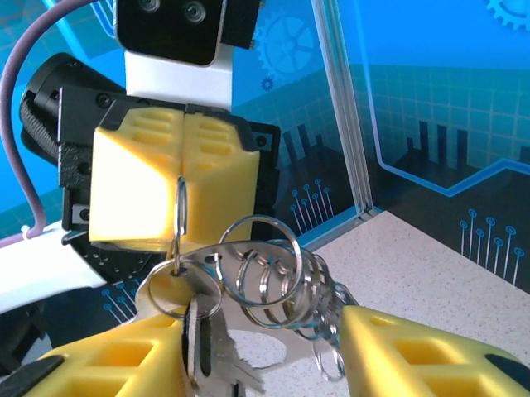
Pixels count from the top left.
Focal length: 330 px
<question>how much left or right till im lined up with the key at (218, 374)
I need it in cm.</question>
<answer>left 1.5</answer>
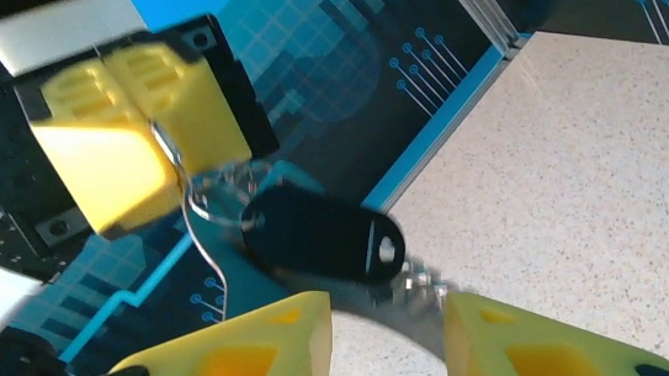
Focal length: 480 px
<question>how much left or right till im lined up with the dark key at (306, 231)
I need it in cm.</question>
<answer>left 2.1</answer>
